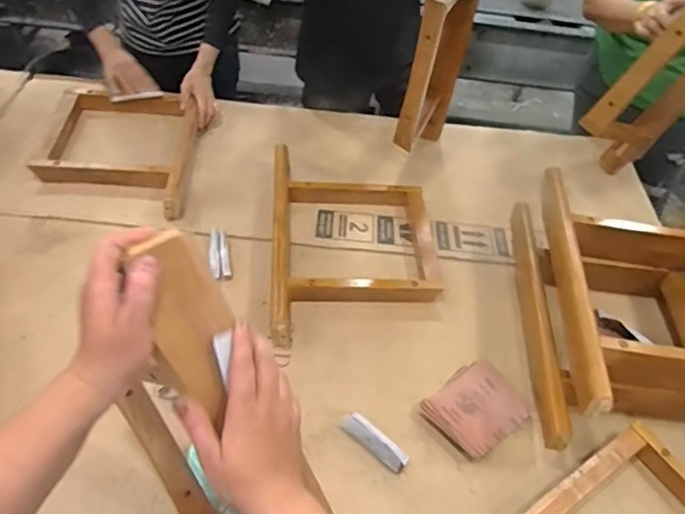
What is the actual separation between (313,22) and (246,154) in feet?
1.16

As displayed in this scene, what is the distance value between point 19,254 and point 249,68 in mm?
1436

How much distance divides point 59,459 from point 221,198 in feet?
2.78

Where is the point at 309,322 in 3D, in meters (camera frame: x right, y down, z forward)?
(-0.059, 0.117, 0.992)

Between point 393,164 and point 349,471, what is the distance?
2.549 ft

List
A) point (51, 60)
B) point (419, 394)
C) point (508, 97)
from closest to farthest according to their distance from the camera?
point (419, 394), point (51, 60), point (508, 97)

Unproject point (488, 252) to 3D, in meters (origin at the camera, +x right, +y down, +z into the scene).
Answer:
(0.308, -0.009, 1.159)

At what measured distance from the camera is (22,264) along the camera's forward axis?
1.07 m

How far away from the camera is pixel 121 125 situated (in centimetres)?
137.7

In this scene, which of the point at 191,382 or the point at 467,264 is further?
the point at 467,264

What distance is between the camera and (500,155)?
4.472 feet

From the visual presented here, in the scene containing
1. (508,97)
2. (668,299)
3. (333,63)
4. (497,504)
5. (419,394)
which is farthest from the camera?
(508,97)

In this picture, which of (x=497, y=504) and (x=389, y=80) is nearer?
(x=497, y=504)

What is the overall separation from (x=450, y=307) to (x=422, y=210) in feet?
0.80

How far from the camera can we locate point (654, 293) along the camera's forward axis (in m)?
1.11

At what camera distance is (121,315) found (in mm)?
421

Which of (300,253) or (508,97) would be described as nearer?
(300,253)

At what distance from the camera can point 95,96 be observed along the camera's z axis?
1.39 metres

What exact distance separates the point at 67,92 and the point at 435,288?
3.343 ft

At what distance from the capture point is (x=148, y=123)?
4.486 feet

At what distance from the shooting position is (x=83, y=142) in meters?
1.37

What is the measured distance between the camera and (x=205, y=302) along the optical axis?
0.46 m

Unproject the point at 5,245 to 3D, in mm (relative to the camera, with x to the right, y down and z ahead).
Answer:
(-666, -23, 1088)
